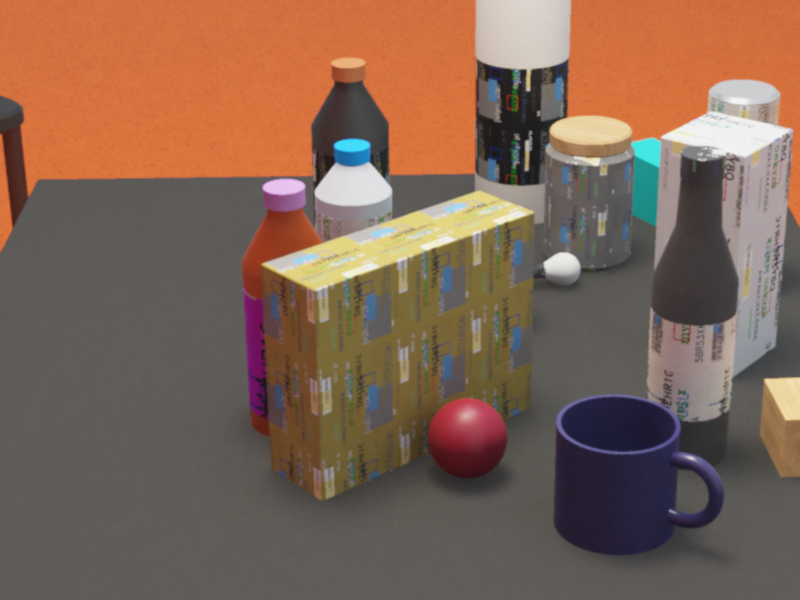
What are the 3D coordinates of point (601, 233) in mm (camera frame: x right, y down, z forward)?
(179, -59, 1578)

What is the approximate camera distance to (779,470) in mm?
1271

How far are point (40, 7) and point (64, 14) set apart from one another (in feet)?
0.344

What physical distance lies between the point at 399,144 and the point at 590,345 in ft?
7.562

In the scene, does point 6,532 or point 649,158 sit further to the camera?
point 649,158

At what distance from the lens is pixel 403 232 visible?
126.5cm

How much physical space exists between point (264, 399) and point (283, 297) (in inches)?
5.35

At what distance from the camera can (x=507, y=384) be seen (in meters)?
1.339

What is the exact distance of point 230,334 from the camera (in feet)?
4.896

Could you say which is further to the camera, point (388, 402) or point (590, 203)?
point (590, 203)

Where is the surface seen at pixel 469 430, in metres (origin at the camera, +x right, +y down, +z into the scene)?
(0.048, 0.091, 1.240)

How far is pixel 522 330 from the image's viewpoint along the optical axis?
133.0 centimetres

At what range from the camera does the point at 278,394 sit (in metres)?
1.250

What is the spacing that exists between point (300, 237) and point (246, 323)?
82 millimetres

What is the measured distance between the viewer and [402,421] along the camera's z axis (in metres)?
1.274

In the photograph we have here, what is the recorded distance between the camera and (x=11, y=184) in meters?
2.579

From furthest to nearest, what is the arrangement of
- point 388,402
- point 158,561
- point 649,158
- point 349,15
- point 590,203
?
1. point 349,15
2. point 649,158
3. point 590,203
4. point 388,402
5. point 158,561

